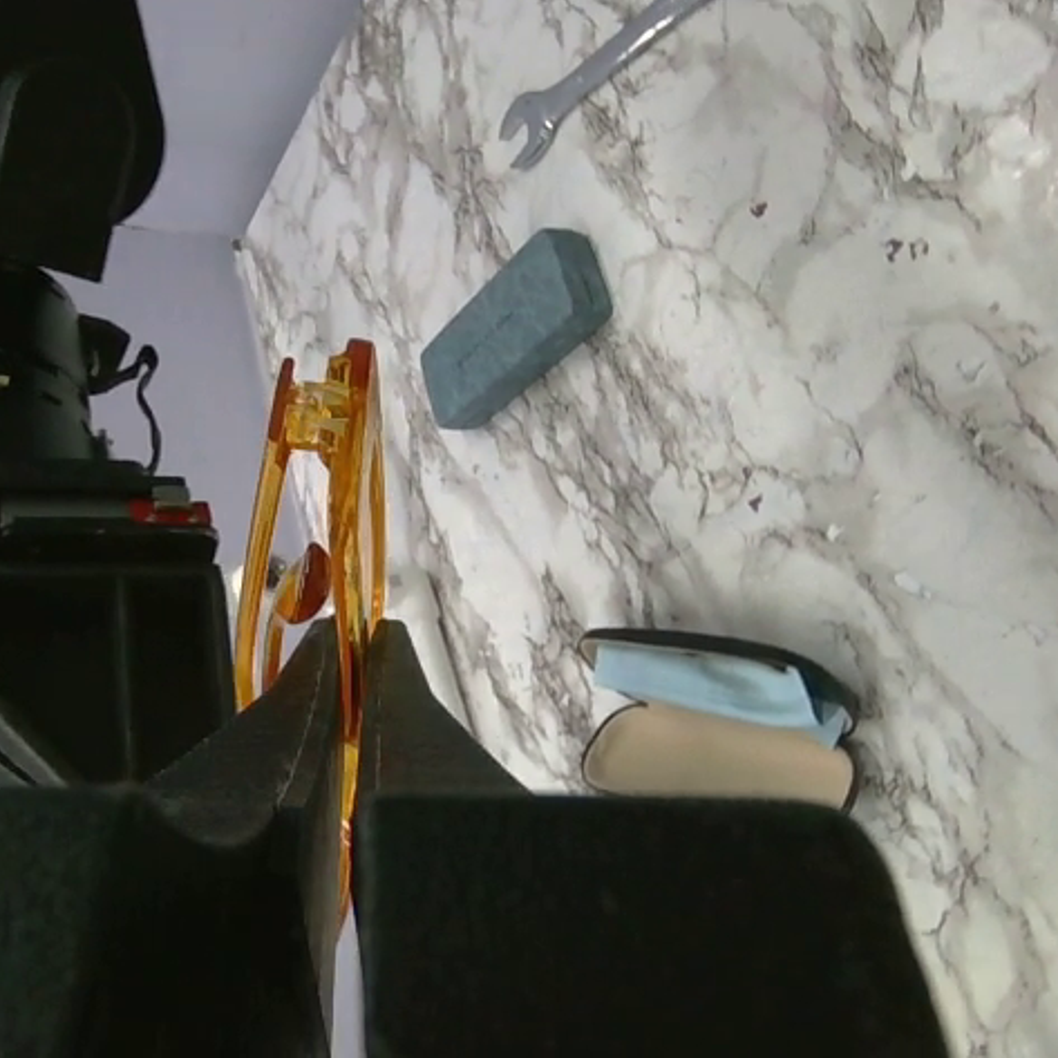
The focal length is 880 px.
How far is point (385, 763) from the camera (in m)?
0.09
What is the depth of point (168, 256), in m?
1.02
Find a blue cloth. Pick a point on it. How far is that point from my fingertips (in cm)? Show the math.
Where the fingertips would meet: at (361, 643), depth ~ 14.9 cm
Blue cloth: at (714, 683), depth ~ 44.1 cm
Ahead = object depth - fingertip depth = 44.1 - 14.9 = 29.2 cm
Right of the fingertips ~ 16.5 cm
Down from the fingertips ~ 5.8 cm
Straight-line distance = sqrt(ahead**2 + right**2 + down**2) = sqrt(29.2**2 + 16.5**2 + 5.8**2) = 34.0 cm
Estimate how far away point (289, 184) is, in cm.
92.3
